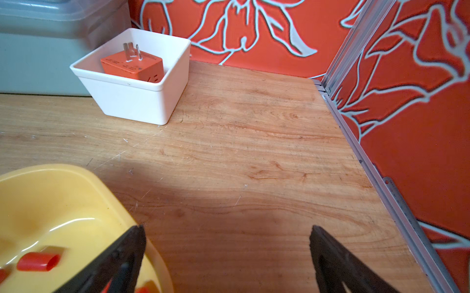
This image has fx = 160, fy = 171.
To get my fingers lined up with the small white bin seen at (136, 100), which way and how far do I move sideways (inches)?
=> left by 5.0 in
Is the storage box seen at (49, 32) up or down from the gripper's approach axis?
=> up
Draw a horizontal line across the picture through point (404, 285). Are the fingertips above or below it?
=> above
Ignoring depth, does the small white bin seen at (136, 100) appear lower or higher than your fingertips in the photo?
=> higher
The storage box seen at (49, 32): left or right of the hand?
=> left
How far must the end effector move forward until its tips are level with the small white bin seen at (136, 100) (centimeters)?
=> 15.7 cm
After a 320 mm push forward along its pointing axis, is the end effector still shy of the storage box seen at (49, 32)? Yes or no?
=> no
